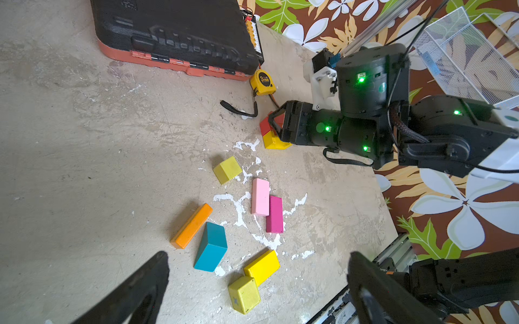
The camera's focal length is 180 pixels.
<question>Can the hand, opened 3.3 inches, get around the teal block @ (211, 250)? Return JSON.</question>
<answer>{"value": true}</answer>
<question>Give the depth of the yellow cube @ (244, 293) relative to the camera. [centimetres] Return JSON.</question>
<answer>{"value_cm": 24.2}</answer>
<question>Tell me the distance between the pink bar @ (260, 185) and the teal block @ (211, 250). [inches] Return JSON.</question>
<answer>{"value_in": 5.3}</answer>
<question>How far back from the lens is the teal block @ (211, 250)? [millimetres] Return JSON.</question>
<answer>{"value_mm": 241}</answer>
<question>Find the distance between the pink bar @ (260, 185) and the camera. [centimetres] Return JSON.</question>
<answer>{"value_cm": 33.6}</answer>
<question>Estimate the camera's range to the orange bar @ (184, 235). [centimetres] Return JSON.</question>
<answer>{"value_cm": 22.3}</answer>
